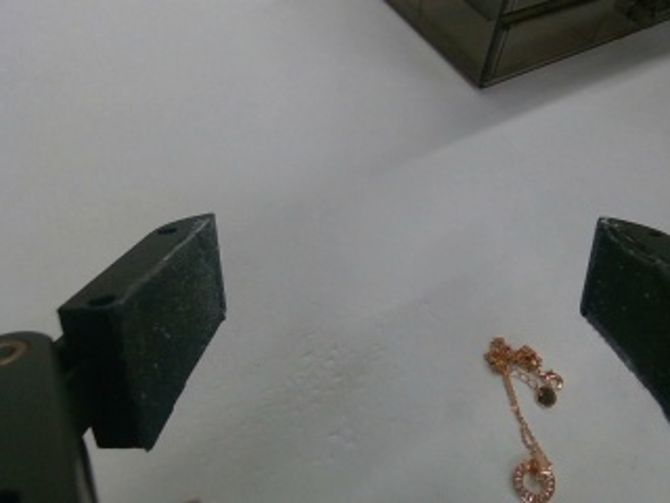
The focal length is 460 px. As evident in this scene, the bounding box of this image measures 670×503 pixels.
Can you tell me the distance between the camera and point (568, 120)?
215 mm

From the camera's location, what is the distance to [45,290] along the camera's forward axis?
0.550ft

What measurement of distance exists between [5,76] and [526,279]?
10.02 inches

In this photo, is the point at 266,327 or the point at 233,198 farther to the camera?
the point at 233,198

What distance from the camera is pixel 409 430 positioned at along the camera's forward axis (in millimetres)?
140

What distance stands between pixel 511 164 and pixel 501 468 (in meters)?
0.13

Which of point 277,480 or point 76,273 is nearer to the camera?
point 277,480

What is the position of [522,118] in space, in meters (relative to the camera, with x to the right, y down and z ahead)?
(0.092, -0.065, 0.215)

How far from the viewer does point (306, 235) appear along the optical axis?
180mm

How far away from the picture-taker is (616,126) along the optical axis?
0.21m

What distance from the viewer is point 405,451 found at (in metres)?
0.14

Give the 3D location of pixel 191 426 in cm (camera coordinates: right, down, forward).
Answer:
(-4.4, 5.4, 14.3)

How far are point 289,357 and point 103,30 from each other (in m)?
0.21

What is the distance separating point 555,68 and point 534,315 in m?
0.15

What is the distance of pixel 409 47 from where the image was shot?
245 millimetres

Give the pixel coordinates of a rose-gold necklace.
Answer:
(537, 466)

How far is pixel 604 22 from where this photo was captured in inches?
9.11
